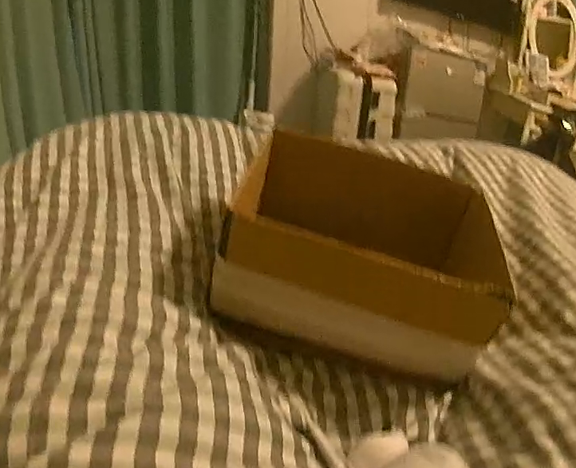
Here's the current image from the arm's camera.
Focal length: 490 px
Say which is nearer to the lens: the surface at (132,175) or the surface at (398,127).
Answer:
The surface at (132,175)
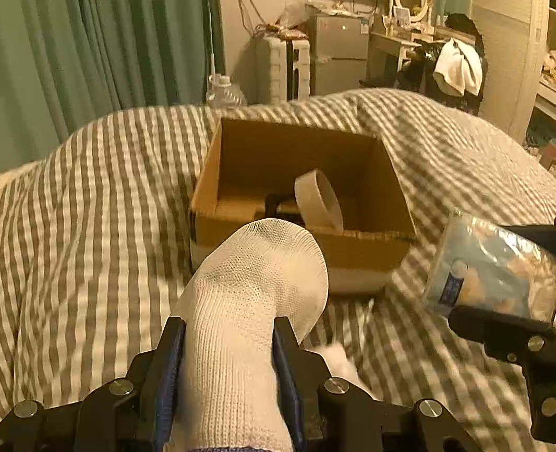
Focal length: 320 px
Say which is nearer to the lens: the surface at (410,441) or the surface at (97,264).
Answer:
The surface at (410,441)
